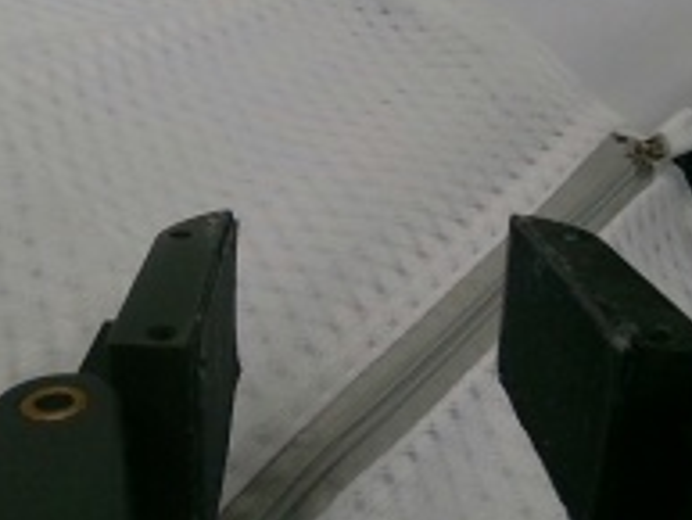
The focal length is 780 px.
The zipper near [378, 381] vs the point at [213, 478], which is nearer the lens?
point at [213, 478]
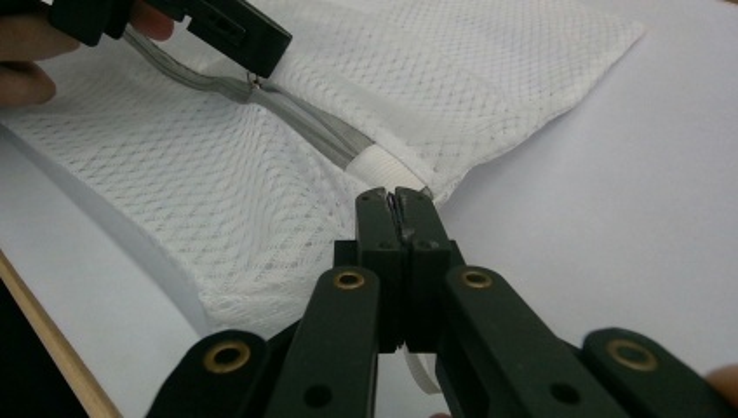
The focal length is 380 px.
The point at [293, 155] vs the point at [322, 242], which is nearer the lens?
point at [322, 242]
